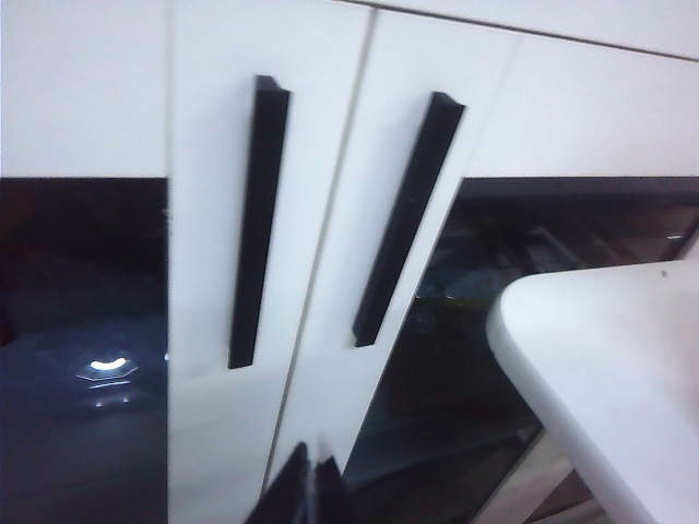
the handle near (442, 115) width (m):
0.015
